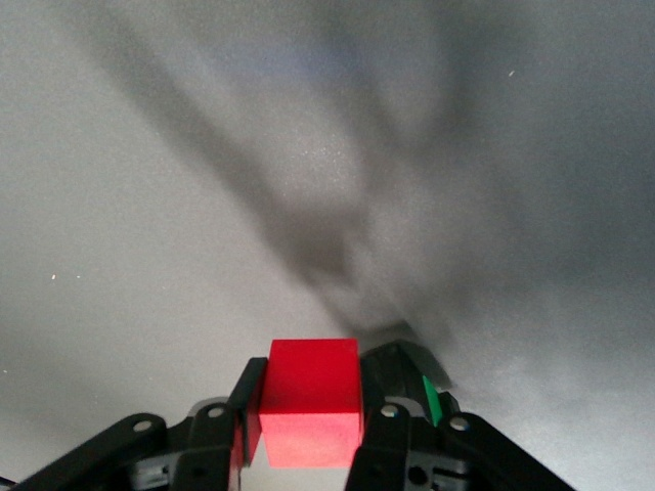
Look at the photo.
Operator: From where this photo was taken, how far away is the surface at <238, 419>?
Robot: About 0.120 meters
Operator: Note to self: check how much farther the surface at <175, 339> is from the camera than the surface at <141, 182>.
Robot: About 0.059 meters
Operator: What's the distance from my viewpoint to the surface at <83, 107>?
Robot: About 0.147 meters
Operator: The surface at <505, 103> — depth?
Robot: About 0.142 meters
Operator: depth of the surface at <357, 373>
Robot: About 0.139 meters
Operator: How far does the camera sit from the surface at <0, 291>?
Robot: About 0.205 meters
